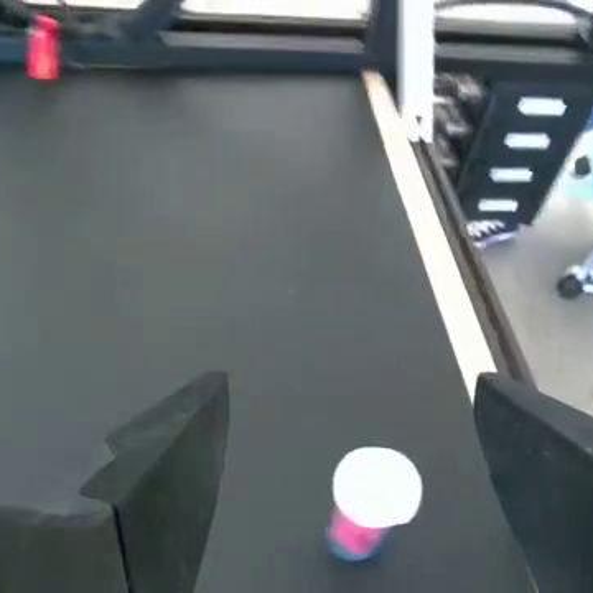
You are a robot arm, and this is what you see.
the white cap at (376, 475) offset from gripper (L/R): Right by 1.4 cm
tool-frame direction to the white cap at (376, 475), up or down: Down
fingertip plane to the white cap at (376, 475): 5.8 cm
